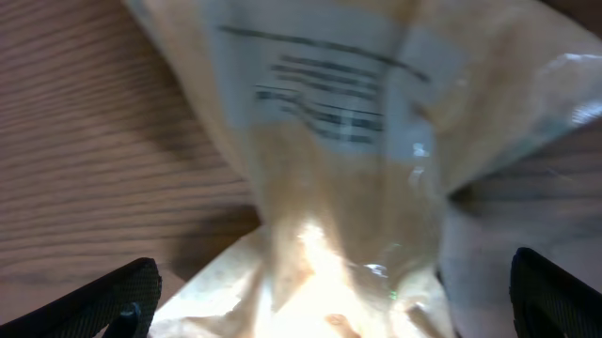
Query: Along the viewing direction, how far away is point (120, 150)?
Result: 14.0 centimetres.
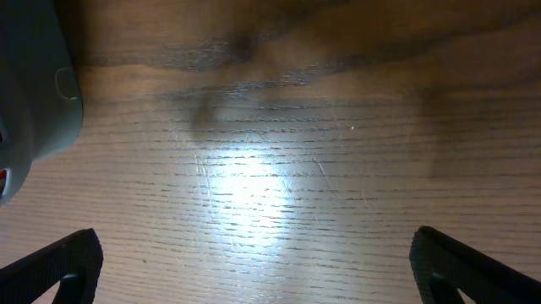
Query: Along the viewing direction, how far away is point (226, 266)?
Result: 16.4 centimetres.
